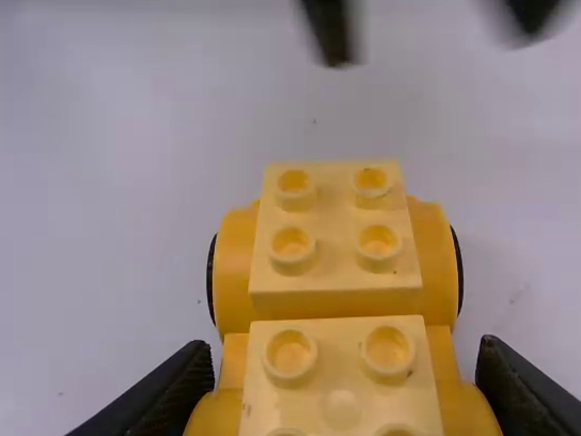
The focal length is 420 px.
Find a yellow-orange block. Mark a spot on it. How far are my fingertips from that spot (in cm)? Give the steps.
Where the fingertips would meet: pixel (342, 362), depth: about 9.5 cm
Yellow-orange block: pixel (334, 251), depth: about 8.1 cm
Forward = object depth - fingertip depth = 8.1 - 9.5 = -1.4 cm
Right of the fingertips: about -0.2 cm
Down from the fingertips: about -2.7 cm
Distance = sqrt(forward^2 + right^2 + down^2) = sqrt((-1.4)^2 + (-0.2)^2 + (-2.7)^2) = 3.0 cm
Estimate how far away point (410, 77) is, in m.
0.20
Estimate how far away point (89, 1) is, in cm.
25.9
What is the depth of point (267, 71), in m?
0.20
